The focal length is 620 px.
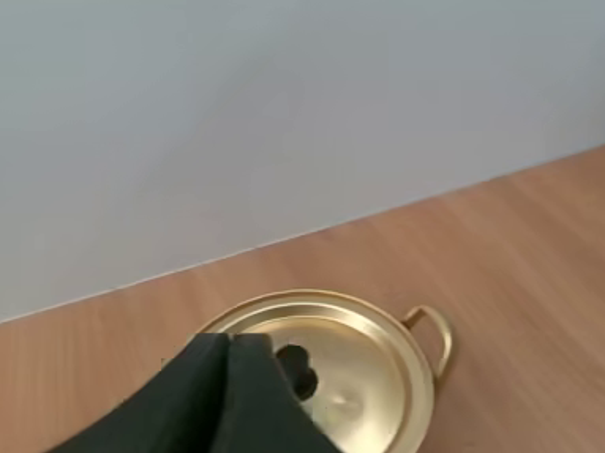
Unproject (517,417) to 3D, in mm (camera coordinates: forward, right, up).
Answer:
(438, 152, -135)

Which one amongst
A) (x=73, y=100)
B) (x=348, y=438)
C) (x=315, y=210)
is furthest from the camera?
(x=315, y=210)

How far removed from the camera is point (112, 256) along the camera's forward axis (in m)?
0.564

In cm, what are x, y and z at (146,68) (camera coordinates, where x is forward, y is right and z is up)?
(47.4, -12.2, 12.3)

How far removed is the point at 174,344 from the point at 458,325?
0.780ft

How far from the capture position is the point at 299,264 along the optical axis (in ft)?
1.931

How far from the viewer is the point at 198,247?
0.591 metres

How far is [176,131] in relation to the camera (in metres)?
0.514

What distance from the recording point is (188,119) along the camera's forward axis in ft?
1.677

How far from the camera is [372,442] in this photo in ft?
1.168

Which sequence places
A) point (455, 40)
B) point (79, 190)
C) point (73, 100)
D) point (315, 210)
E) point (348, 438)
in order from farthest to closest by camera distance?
point (315, 210)
point (455, 40)
point (79, 190)
point (73, 100)
point (348, 438)

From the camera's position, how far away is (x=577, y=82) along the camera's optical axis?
2.077ft

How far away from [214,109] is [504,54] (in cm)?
28.4

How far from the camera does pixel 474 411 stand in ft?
1.460

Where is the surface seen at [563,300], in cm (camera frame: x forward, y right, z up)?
(51.9, 21.9, -6.2)

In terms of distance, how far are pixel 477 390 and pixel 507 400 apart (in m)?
0.022

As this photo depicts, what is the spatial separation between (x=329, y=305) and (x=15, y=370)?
27.9 cm

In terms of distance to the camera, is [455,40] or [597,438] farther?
[455,40]

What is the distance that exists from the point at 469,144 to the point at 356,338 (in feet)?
0.973

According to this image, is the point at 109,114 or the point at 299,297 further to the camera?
the point at 109,114

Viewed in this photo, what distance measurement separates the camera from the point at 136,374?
0.501 meters

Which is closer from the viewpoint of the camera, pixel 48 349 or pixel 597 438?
pixel 597 438

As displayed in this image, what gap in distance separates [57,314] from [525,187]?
48.3 centimetres
